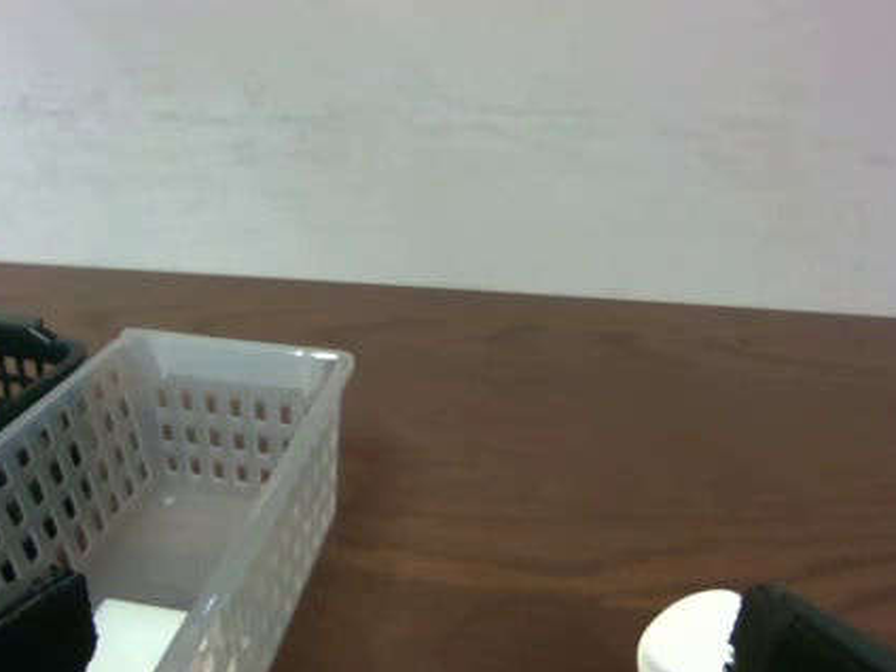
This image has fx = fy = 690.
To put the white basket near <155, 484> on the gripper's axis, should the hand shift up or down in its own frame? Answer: down
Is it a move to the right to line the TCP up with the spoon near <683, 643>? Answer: yes
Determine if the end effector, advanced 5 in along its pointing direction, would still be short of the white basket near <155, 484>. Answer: yes
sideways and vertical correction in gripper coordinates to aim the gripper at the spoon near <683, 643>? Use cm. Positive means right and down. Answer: 11.5, 14.9
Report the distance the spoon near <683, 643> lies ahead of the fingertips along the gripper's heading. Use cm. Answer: 14.4
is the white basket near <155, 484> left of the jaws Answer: yes
